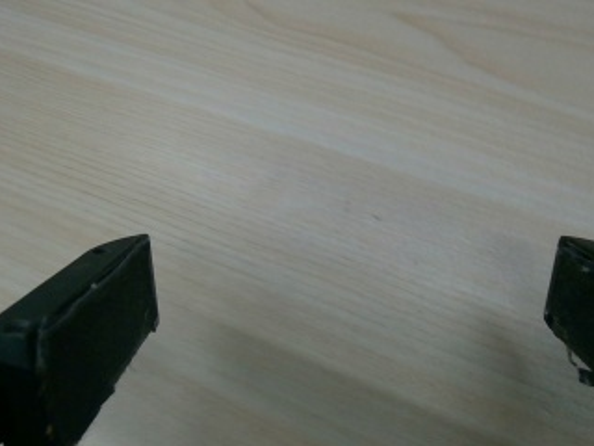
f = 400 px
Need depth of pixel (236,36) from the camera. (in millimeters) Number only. 169
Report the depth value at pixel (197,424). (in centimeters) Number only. 10.8
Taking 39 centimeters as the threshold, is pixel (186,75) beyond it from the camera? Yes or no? No
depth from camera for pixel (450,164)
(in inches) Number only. 5.2
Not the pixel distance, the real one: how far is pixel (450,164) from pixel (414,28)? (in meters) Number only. 0.065
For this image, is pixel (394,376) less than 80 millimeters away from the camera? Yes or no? No
